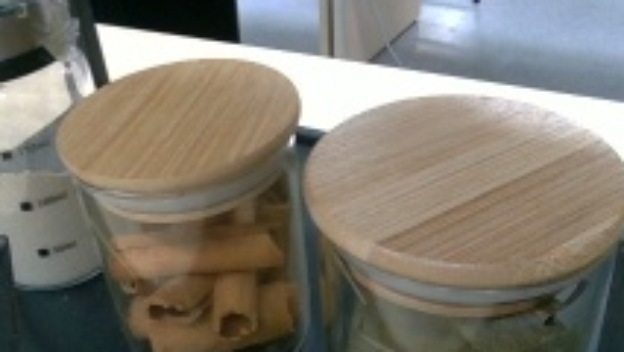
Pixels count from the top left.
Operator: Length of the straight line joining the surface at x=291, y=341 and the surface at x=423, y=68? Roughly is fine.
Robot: Estimated: 1857 millimetres.
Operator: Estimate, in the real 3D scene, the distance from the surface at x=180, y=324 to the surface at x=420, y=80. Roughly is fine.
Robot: That's roughly 264 millimetres.
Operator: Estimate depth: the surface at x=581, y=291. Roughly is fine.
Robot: 128 millimetres from the camera.
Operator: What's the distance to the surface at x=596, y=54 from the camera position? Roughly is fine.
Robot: Somewhere near 1996 millimetres.
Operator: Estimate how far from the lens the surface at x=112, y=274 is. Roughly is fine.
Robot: 180 millimetres.
